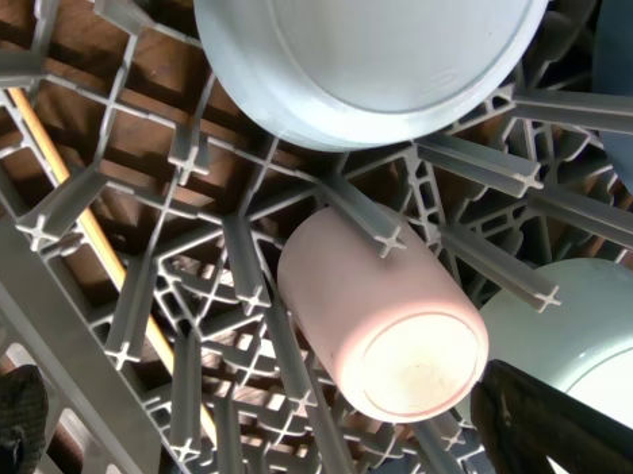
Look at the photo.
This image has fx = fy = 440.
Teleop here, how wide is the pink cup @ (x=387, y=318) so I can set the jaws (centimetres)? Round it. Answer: 6 centimetres
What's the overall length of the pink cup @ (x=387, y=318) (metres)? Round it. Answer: 0.10 metres
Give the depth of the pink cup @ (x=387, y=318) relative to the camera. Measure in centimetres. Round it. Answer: 15 centimetres
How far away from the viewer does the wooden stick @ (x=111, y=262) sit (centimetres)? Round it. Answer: 23 centimetres
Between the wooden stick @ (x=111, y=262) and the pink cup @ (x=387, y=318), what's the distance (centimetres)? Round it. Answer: 14 centimetres
